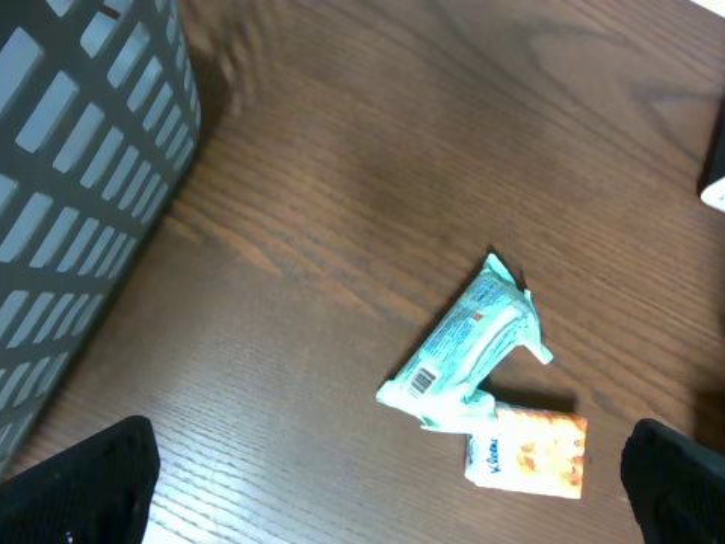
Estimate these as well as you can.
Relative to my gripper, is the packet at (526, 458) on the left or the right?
right
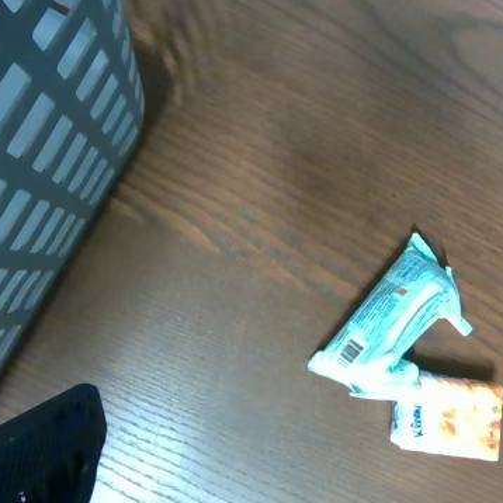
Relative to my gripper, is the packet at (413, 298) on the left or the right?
right
